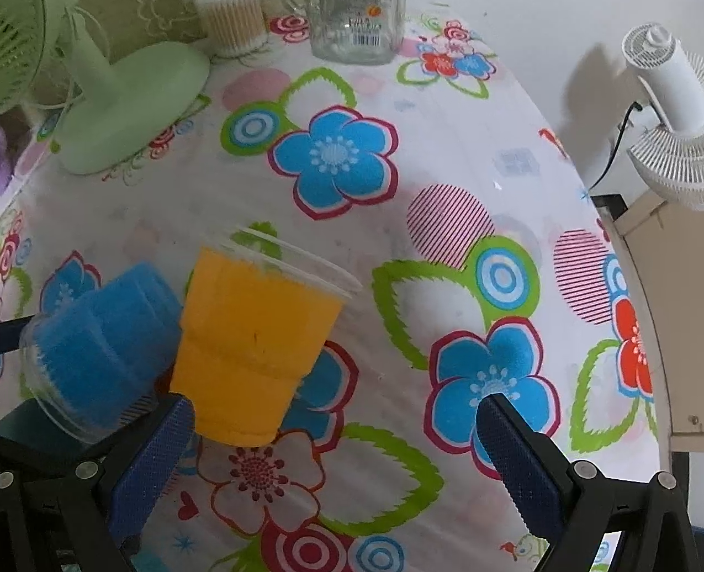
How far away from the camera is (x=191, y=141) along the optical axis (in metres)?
0.22

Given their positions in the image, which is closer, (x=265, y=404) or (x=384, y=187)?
(x=265, y=404)

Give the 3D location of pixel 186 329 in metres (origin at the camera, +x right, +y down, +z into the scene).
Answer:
(-0.065, 0.017, 0.122)

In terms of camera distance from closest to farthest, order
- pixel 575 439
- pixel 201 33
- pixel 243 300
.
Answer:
pixel 243 300 < pixel 575 439 < pixel 201 33

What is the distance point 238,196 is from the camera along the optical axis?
204mm

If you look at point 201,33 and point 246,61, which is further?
point 201,33

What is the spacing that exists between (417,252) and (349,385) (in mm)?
82

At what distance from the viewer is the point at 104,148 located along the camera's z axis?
21.8cm

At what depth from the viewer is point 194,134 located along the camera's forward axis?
0.739 ft

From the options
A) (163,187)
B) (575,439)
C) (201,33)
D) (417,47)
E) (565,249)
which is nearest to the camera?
(575,439)

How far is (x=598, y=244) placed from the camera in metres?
0.19

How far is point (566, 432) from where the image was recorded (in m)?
0.15

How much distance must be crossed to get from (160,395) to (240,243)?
3.98 inches

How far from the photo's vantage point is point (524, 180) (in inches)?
8.01

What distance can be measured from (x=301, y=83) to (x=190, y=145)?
0.10 m

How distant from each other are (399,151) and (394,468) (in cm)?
18.9

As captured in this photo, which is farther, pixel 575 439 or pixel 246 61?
pixel 246 61

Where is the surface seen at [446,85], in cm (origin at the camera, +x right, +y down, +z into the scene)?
(7.8, -16.2, 23.4)

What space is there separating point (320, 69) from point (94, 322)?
9.86 inches

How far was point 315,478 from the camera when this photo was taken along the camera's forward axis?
0.496 feet

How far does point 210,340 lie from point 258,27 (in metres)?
0.30

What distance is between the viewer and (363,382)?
16.6 cm

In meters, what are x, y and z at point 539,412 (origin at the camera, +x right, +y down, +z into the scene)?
(0.105, 0.068, 0.158)
